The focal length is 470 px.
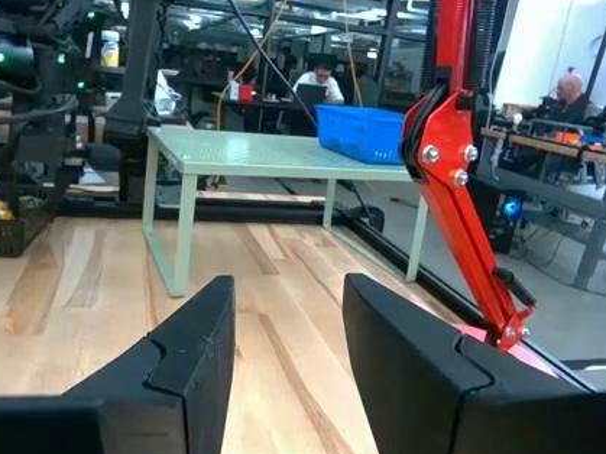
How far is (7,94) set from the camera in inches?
18.00

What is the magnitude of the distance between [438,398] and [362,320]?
2.9cm

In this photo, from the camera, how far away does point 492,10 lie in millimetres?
232

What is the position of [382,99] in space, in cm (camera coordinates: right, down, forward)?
(82.5, -135.2, 509.4)

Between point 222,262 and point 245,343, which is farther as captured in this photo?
point 222,262

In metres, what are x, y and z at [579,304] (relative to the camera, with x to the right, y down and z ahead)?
(1.573, 0.443, 2.871)

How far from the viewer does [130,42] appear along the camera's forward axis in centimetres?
65.3

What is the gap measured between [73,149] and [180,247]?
0.187m

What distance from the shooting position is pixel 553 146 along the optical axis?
129.68 inches

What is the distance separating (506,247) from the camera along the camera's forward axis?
11.401ft

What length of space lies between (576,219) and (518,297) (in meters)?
3.453

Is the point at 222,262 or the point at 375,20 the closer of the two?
the point at 222,262

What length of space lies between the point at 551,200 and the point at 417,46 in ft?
8.502

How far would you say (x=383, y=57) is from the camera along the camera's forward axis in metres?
4.907

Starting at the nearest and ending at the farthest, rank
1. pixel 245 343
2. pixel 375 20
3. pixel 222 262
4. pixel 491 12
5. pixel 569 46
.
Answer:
pixel 491 12
pixel 245 343
pixel 222 262
pixel 569 46
pixel 375 20

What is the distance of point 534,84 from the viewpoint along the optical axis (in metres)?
3.766

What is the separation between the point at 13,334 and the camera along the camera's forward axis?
1.296ft

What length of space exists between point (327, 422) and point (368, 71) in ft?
16.073

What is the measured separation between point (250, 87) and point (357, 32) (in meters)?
1.390

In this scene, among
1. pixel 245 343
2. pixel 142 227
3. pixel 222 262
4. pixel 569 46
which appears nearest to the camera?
pixel 245 343

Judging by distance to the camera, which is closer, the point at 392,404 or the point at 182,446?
the point at 182,446

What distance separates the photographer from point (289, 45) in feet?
14.803

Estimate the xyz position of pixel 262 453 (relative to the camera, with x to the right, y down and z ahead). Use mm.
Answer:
(-29, 156, 326)
